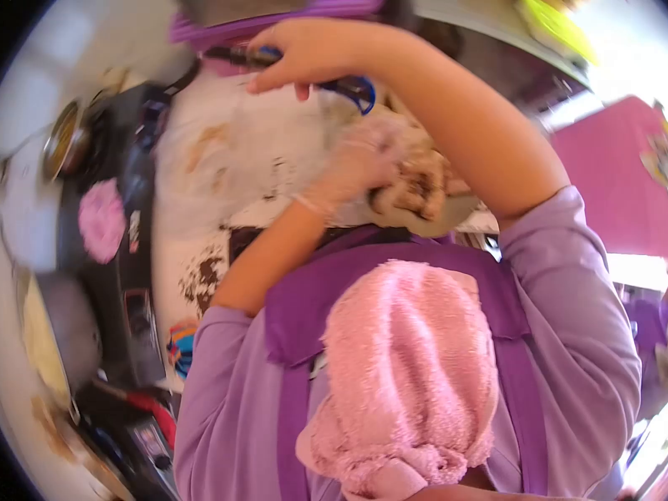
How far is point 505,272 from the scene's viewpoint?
19.1 cm

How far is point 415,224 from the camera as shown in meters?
0.44

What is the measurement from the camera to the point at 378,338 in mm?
111

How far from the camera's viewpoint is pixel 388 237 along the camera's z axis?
0.35 m

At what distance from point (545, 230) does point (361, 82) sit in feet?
0.69

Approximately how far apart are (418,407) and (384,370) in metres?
0.03

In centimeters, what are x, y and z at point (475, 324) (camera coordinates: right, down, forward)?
(8.1, 4.3, 12.7)

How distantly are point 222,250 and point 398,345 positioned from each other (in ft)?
1.49

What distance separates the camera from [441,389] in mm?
100

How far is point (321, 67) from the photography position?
0.15 meters

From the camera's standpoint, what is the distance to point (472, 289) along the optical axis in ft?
0.55

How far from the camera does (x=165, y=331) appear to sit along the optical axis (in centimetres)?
52.3

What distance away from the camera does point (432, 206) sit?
0.44 metres

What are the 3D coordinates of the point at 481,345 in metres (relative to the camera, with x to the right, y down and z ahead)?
(0.082, 0.053, 0.120)

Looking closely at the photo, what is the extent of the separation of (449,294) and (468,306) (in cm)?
1.4

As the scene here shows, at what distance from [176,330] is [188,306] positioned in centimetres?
6.2

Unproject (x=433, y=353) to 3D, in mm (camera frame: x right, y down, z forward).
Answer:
(49, 52, 115)
